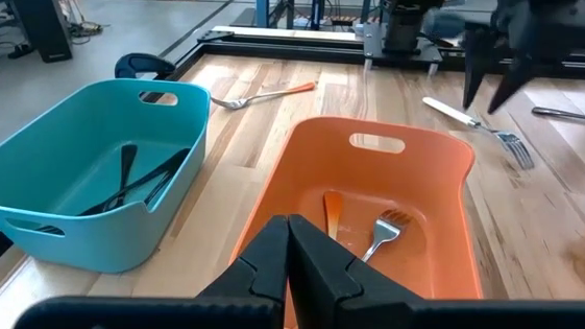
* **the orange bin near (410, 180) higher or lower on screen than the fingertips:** higher
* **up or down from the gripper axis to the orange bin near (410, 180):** down
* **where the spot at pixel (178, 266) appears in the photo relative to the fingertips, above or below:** below
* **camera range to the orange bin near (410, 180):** 0.308m
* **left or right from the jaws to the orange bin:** right
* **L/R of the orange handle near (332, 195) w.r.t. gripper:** right
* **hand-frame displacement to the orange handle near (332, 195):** 0.060m to the right / 0.077m down / 0.203m forward
